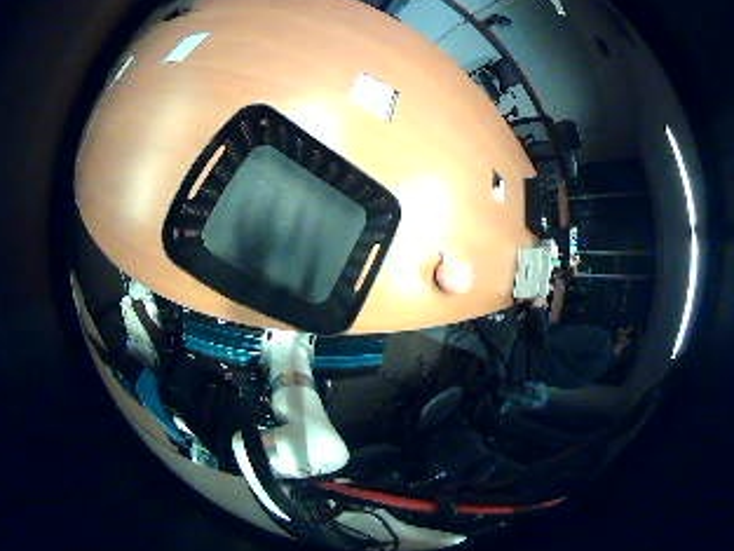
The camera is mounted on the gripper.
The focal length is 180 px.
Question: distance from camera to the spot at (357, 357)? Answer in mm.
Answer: 563

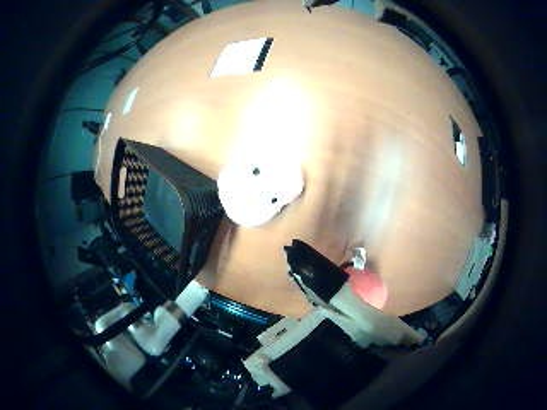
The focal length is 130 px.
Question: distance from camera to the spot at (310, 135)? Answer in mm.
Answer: 225

